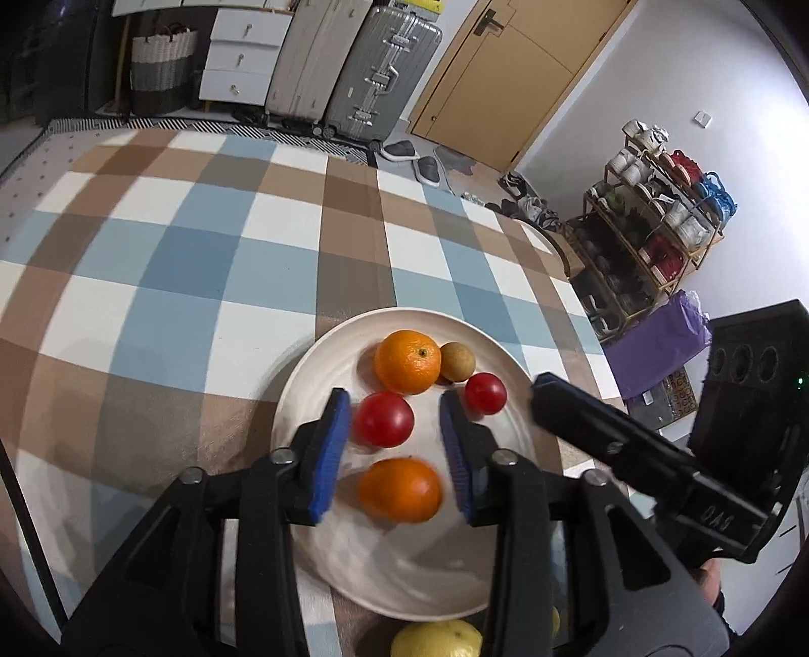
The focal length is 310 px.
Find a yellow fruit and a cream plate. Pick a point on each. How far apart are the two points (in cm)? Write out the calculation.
Yellow fruit: at (456, 357), depth ≈ 20.4 cm
Cream plate: at (428, 571), depth ≈ 13.3 cm
Offset in the image plane ≈ 12.0 cm
Depth offset = 20.4 − 13.3 = 7.1 cm
Straight-line distance = √(offset in the image plane² + depth offset²) = √(12.0² + 7.1²) = 13.9 cm
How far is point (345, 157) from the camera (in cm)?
129.0
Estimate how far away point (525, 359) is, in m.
0.280
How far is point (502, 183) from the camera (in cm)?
197.9
